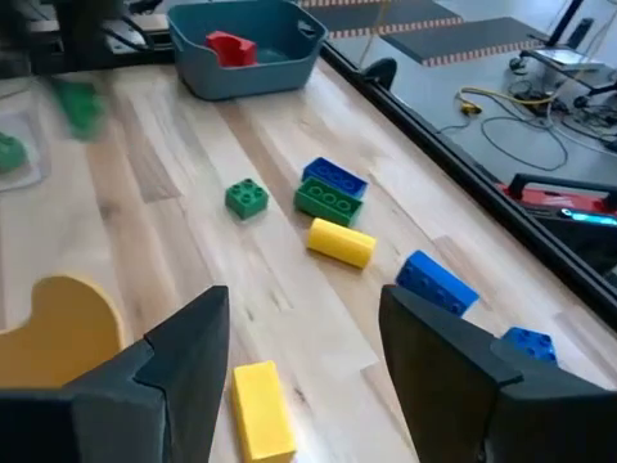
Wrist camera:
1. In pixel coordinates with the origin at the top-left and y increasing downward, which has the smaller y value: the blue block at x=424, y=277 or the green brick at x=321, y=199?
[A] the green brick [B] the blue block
[A]
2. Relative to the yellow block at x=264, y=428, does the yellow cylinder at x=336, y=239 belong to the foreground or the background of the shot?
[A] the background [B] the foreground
[A]
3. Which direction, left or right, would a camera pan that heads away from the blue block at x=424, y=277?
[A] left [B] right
[A]
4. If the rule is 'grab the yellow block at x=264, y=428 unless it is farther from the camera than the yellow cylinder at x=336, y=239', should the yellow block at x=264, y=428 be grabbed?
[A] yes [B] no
[A]
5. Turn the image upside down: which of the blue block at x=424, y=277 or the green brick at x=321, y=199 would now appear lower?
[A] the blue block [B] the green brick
[B]
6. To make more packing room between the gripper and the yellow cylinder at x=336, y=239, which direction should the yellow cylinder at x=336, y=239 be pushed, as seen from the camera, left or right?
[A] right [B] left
[A]
